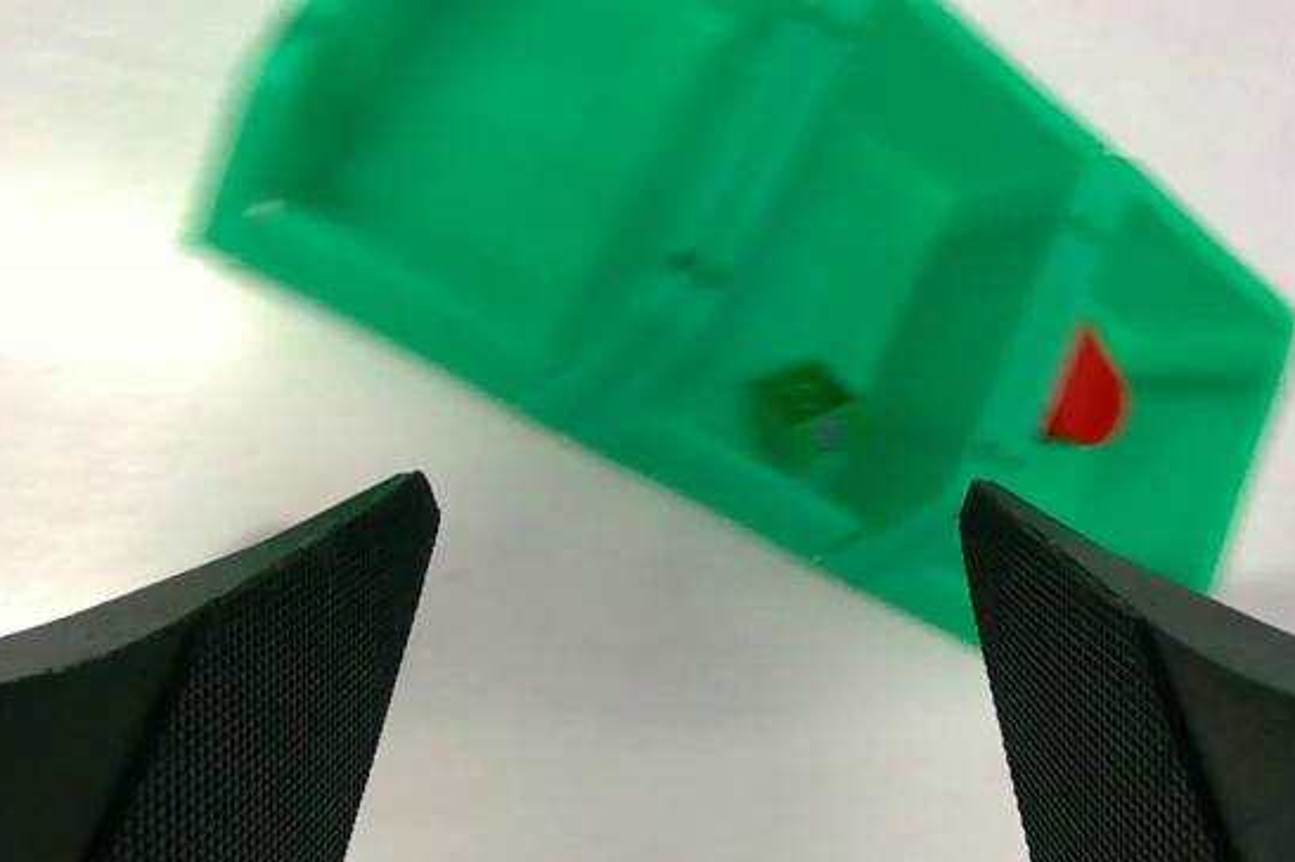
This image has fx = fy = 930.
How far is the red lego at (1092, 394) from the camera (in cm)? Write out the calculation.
Real size: about 4.2 cm
Endpoints: (1075, 446), (1107, 352)
Apparent size = sqrt((1107 - 1075)^2 + (446 - 352)^2) = 99 px
Distance = focal length * real size / apparent size = 930 * 4.2 / 99 = 39.5 cm
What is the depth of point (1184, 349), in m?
0.40
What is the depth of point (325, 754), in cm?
11.3
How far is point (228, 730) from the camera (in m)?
0.09
